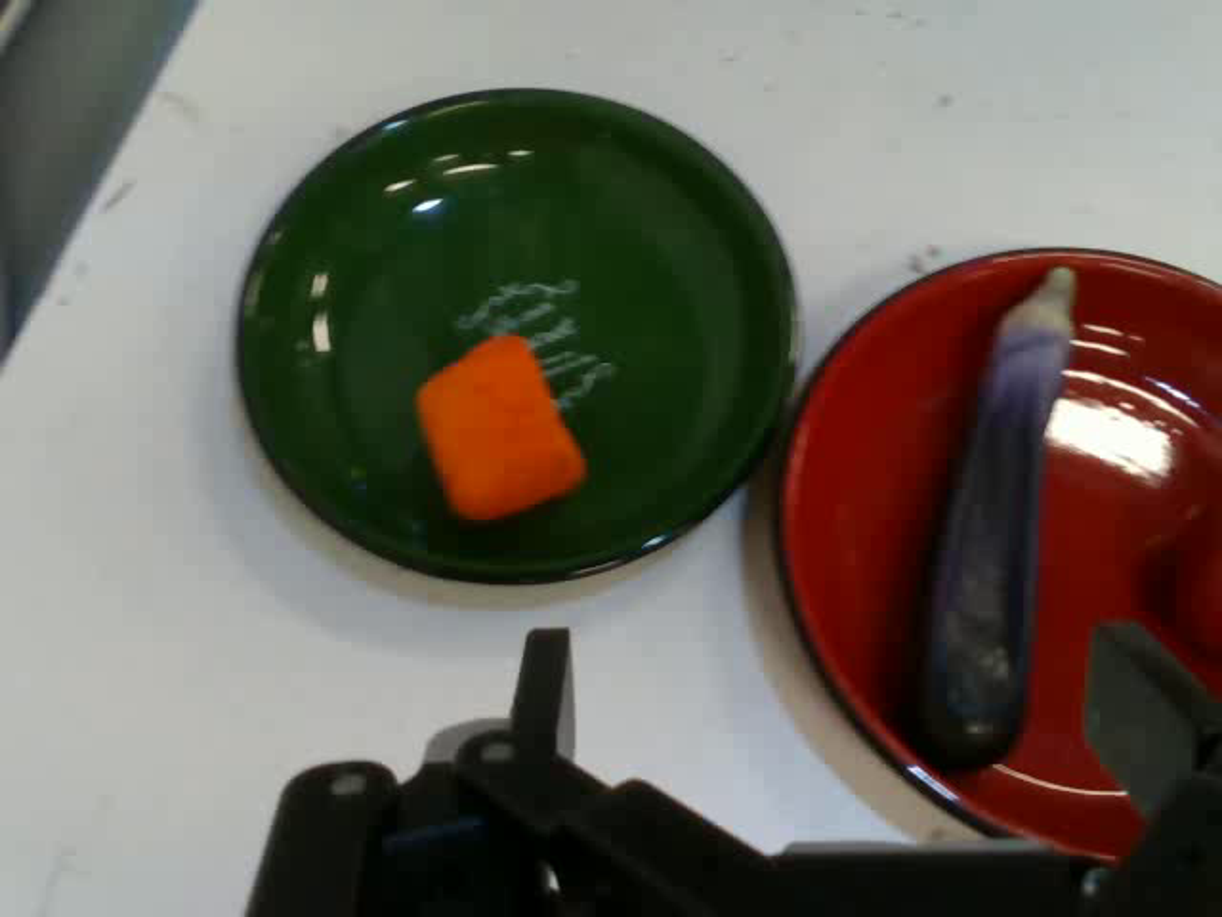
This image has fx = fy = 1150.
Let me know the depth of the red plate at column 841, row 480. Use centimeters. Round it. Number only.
46
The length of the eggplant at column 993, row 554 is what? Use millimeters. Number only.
186
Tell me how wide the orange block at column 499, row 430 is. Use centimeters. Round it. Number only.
5
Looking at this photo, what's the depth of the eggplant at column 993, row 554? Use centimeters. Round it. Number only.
43
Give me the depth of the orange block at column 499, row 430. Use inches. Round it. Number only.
16
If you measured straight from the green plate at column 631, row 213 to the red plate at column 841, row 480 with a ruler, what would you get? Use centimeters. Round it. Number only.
15
